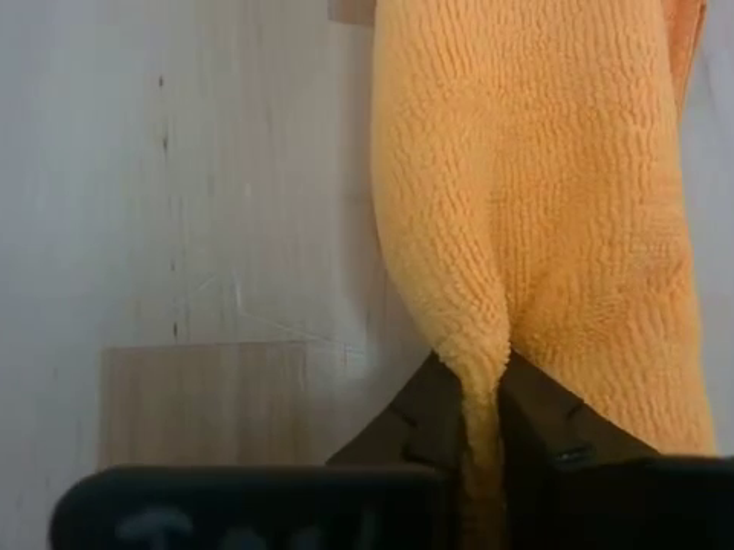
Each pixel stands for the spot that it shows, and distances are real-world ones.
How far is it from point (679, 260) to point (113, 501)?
105 millimetres

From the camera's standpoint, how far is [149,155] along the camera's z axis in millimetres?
91

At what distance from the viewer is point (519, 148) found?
104 millimetres

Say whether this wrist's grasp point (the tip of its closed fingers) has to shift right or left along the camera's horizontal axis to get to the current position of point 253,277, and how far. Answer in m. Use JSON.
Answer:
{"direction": "left", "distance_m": 0.041}

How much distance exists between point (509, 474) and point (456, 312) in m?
0.029

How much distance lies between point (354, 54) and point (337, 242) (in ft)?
0.129

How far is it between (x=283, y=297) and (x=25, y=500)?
0.050 m

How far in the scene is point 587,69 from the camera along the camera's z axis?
0.342 feet

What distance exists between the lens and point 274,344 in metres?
0.089

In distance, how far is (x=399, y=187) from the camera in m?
0.095

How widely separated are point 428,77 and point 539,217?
3.6 centimetres

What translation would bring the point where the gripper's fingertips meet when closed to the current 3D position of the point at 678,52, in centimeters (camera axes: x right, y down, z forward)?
(6.0, -7.7, 1.4)

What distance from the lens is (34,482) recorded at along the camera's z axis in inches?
3.21

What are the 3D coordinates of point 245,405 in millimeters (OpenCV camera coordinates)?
(-21, 23, 89)

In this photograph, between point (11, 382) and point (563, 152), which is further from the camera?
point (563, 152)

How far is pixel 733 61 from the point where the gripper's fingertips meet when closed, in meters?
0.114

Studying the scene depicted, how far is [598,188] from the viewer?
10.0 cm

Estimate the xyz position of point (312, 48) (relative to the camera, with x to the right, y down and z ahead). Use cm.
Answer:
(-1.1, -4.5, 10.0)

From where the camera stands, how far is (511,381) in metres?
0.082

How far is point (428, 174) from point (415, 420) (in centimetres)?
4.7

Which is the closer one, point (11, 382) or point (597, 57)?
point (11, 382)

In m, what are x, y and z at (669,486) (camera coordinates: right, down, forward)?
(0.022, 0.015, 0.033)

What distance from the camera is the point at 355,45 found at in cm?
10.1
